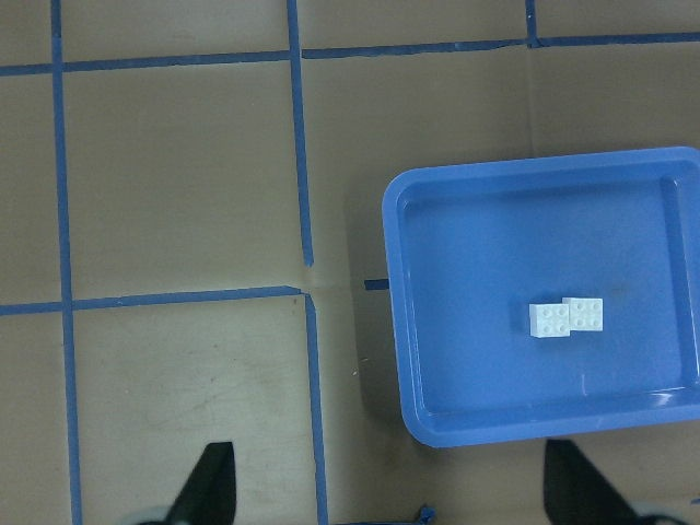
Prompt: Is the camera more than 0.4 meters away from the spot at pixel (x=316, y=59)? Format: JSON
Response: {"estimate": true}

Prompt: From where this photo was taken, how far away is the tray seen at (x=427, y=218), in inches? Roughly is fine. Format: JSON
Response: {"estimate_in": 20}

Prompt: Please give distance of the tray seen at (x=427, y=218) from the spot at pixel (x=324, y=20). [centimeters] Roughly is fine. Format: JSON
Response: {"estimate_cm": 23}

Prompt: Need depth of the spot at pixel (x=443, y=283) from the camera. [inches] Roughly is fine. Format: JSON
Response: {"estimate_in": 20}

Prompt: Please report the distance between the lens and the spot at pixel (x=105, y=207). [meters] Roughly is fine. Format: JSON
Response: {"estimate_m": 0.51}

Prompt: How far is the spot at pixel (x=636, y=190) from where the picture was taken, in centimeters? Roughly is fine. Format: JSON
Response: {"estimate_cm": 52}

